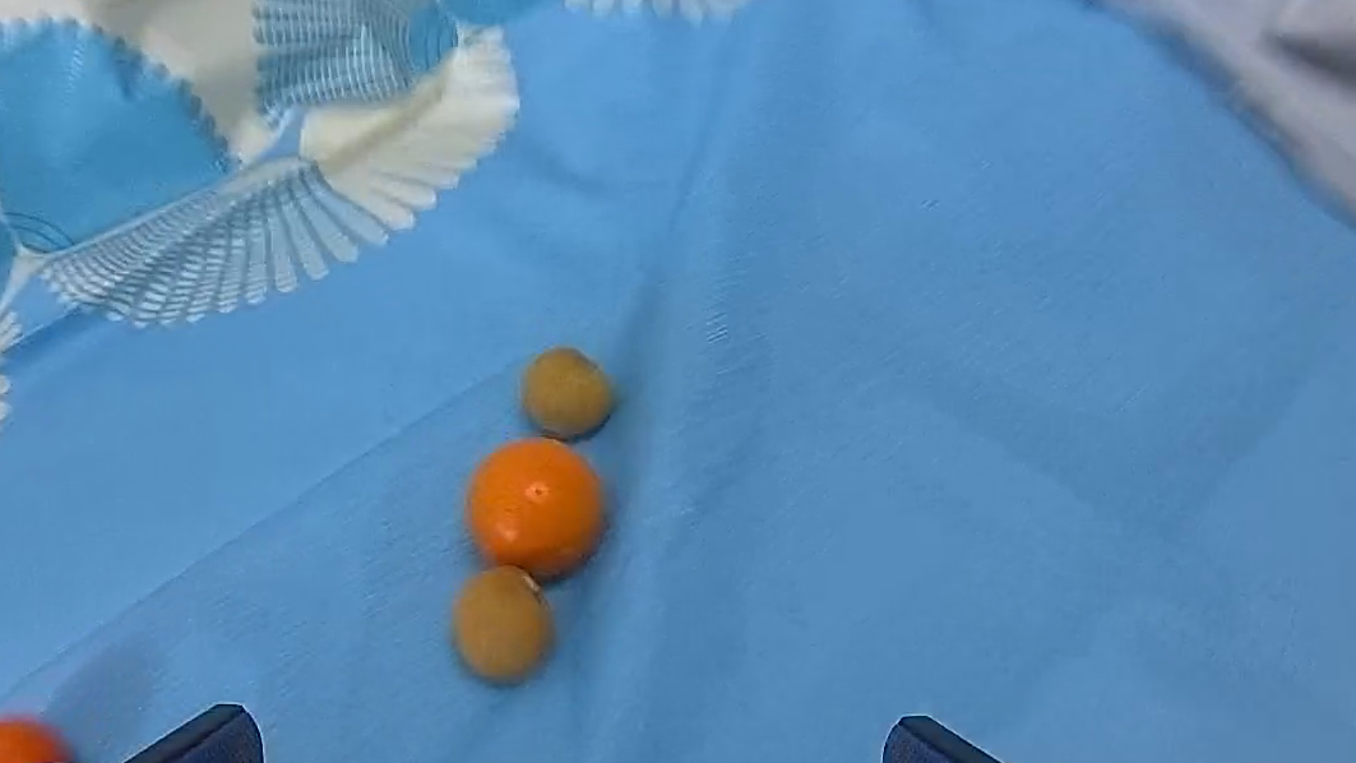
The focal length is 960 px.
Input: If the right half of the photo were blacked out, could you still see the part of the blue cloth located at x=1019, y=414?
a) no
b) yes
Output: a
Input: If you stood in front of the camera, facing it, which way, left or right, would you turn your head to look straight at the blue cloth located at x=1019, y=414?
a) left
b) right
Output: a
